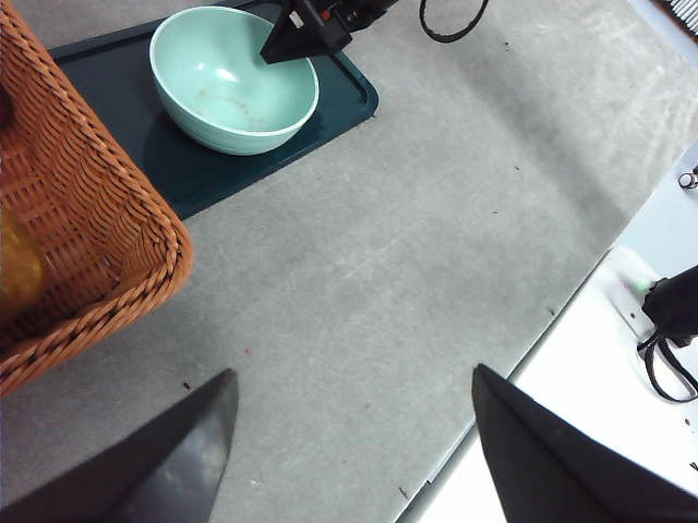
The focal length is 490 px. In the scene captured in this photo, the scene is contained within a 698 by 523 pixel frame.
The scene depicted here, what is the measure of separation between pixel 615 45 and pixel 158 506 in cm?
85.4

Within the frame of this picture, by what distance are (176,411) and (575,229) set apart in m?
0.498

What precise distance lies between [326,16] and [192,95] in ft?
0.407

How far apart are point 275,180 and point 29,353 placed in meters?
0.221

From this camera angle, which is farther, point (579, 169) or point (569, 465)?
point (579, 169)

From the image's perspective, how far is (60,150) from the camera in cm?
30.7

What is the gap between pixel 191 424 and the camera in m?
0.094

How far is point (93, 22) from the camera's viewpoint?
40.3 centimetres

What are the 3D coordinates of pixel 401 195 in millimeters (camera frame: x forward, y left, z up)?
(447, -40, 60)

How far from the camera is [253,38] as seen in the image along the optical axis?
0.403m

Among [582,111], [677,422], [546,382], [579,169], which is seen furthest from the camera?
[582,111]

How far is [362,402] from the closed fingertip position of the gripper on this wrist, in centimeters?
23.7

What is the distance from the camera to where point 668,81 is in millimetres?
750

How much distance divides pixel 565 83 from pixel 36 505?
2.290ft

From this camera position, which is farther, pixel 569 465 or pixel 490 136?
pixel 490 136

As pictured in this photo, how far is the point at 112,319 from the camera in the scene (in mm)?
255

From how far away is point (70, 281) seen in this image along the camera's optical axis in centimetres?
30.3

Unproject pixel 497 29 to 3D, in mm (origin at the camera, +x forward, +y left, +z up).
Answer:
(631, -178, 295)

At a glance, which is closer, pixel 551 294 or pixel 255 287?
pixel 255 287

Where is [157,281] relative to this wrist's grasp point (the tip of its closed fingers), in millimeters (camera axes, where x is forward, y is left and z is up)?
(148, 110, 19)

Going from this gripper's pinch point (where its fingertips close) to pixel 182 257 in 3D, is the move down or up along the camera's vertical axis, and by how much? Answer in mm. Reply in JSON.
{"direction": "up", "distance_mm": 32}

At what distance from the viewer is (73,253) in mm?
311

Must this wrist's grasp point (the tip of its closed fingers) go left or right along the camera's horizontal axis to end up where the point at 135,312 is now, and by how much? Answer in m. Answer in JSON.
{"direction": "left", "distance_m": 0.117}

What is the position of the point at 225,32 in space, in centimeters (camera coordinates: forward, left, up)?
(39.5, 10.5, 18.3)

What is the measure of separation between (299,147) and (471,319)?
207mm

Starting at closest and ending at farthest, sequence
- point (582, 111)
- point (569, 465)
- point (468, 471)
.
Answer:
point (569, 465) → point (468, 471) → point (582, 111)

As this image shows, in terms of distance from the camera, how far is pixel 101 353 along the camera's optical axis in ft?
0.986
